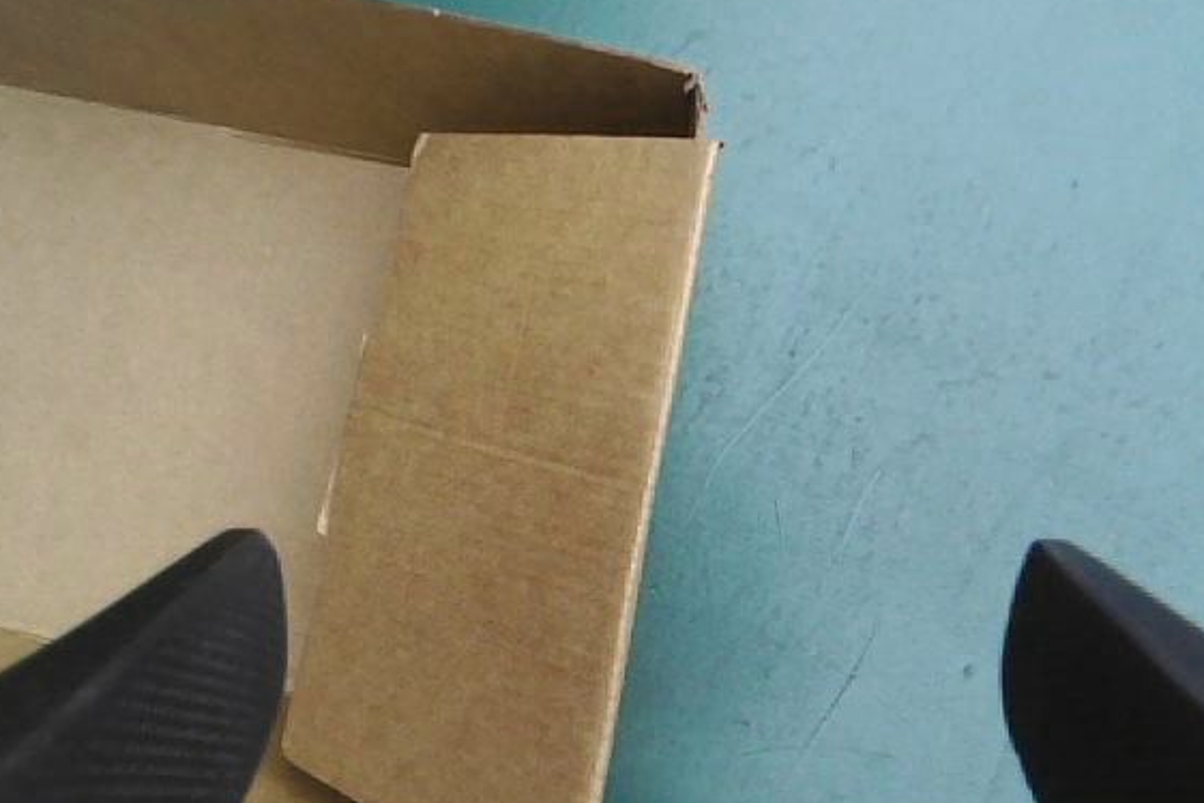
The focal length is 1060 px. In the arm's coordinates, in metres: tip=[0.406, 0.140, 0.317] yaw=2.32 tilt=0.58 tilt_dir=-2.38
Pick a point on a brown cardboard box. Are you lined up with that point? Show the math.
Brown cardboard box: at (254, 303)
Going straight down, the gripper lands at: (641, 588)
Error right in the image ≈ -0.133 m
Error up in the image ≈ 0.090 m
Image right, in the arm's axes = (cos(yaw), sin(yaw)) = (cos(2.32), sin(2.32)) = (-0.681, 0.732)
Image up, in the arm's axes = (-sin(yaw), cos(yaw)) = (-0.732, -0.681)
Move = error right * image right + error up * image up = -0.133 * (-0.681, 0.732) + 0.090 * (-0.732, -0.681) = (0.025, -0.159) m
Goal = tip + move = (0.406, 0.140) + (0.025, -0.159) = (0.431, -0.019) m
Distance to move = sqrt(0.025^2 + (-0.159)^2) = 0.161 m
Lined up (within 0.02 m)? 0.161 >= 0.02, so no
